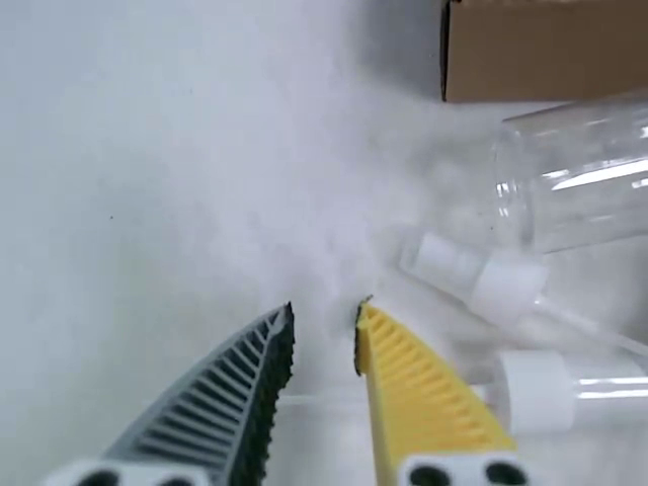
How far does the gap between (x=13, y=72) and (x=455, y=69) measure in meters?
0.244

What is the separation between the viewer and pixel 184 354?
0.175 metres

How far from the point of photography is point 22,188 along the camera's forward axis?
0.225 m

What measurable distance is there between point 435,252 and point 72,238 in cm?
16.0

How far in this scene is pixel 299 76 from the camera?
8.02 inches

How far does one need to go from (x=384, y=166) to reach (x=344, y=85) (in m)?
0.044

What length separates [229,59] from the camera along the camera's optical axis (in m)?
0.219

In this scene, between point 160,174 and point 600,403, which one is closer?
point 600,403

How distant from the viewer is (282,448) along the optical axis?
157 millimetres

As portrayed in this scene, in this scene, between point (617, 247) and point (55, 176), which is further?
point (55, 176)

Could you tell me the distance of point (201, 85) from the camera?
0.714 ft

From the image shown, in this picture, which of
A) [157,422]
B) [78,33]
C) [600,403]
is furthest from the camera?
[78,33]

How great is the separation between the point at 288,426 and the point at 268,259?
2.42 inches

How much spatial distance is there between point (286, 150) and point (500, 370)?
0.386ft

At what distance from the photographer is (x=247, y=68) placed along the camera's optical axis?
214 mm

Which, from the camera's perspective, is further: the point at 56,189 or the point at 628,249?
the point at 56,189

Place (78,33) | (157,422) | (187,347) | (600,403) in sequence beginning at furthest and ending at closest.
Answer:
(78,33)
(187,347)
(600,403)
(157,422)

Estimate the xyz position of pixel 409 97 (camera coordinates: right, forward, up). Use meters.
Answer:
(0.034, 0.187, 0.060)

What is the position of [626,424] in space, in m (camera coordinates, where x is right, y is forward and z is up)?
(0.090, 0.136, -0.054)

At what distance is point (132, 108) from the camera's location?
22.4cm

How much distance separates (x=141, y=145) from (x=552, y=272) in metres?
0.182

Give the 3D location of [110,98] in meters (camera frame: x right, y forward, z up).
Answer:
(-0.108, 0.230, 0.073)

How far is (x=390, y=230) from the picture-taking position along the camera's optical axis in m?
0.171
